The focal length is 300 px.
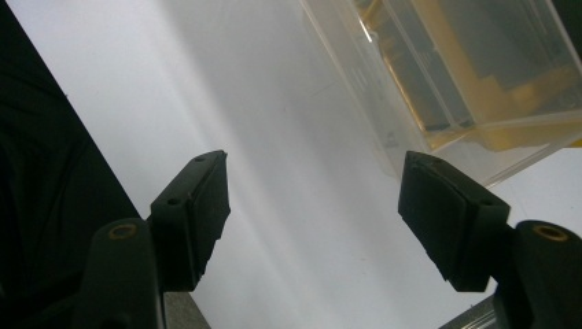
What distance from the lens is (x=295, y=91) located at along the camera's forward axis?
0.304m

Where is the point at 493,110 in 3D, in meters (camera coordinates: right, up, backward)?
(0.125, 0.033, -0.182)

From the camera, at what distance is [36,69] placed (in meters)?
0.360

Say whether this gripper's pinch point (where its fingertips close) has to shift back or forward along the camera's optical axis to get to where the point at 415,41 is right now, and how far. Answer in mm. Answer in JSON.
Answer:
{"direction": "forward", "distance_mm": 90}

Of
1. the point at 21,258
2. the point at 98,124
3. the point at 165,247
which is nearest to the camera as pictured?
the point at 165,247

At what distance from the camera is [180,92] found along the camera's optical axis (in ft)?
0.980

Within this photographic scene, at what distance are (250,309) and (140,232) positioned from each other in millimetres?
278

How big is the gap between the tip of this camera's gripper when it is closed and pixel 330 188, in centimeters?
20.1

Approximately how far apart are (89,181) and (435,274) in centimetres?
41.8

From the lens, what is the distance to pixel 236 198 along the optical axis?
306 millimetres

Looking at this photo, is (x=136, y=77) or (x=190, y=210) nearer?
(x=190, y=210)

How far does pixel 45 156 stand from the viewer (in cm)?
35.6

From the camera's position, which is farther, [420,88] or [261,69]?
[261,69]

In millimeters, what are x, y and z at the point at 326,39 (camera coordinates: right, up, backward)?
(36, 127, -303)

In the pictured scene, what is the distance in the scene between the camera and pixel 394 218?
0.314 m

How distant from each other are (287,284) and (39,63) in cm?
39.4

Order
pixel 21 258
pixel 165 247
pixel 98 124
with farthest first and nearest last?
1. pixel 21 258
2. pixel 98 124
3. pixel 165 247

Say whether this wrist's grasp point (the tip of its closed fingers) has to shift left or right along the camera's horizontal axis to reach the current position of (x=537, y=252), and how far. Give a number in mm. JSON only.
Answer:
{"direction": "right", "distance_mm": 42}

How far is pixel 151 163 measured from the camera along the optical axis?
11.82 inches

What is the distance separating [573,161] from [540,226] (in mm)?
347

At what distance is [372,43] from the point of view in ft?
0.932

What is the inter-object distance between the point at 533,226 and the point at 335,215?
0.247 metres

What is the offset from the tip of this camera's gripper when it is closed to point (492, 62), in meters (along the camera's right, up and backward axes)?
(0.112, 0.068, -0.065)

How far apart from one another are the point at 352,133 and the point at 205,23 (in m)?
0.185

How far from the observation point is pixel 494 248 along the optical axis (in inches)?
2.86

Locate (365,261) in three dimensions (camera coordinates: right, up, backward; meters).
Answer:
(0.080, -0.103, -0.315)
